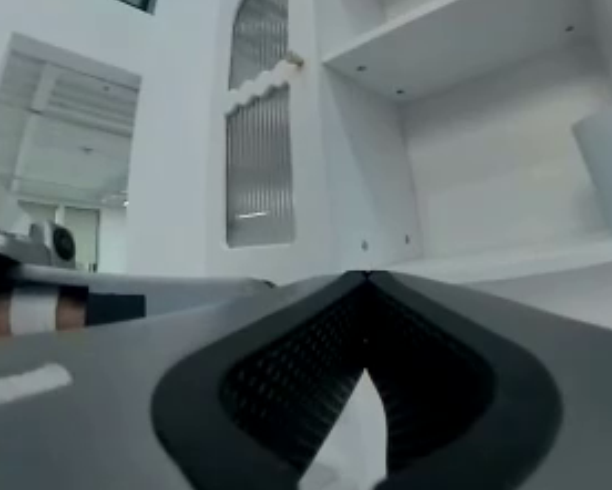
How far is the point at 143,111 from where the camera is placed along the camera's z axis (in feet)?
5.33

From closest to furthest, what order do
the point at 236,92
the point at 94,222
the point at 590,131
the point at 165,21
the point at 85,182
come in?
the point at 590,131, the point at 236,92, the point at 165,21, the point at 85,182, the point at 94,222

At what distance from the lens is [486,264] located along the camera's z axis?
1.002 feet

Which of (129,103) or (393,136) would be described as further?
(129,103)

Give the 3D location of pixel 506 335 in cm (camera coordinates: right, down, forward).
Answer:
(4.4, 2.4, 7.3)

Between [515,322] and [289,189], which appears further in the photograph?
[289,189]

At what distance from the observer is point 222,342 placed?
83 millimetres

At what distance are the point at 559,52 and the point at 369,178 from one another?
1.255ft

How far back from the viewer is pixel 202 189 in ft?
3.68

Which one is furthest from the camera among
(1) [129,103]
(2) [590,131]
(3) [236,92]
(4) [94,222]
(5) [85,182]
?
(4) [94,222]

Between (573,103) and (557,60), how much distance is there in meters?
0.08

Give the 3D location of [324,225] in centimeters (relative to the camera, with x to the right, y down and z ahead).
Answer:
(2.3, -2.4, 43.2)

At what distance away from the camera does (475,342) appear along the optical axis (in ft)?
0.24

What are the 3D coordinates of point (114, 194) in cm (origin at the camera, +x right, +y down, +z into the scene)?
(-281.4, -57.6, 480.1)

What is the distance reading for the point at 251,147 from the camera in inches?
21.31

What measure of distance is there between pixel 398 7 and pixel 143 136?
1.44 metres

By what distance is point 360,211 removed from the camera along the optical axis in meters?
0.47

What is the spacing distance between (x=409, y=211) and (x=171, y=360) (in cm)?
53.6

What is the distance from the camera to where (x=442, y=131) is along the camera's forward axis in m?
0.54

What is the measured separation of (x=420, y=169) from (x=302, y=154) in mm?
250

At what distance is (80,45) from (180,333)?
6.696 ft

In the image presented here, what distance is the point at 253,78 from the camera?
54.4cm
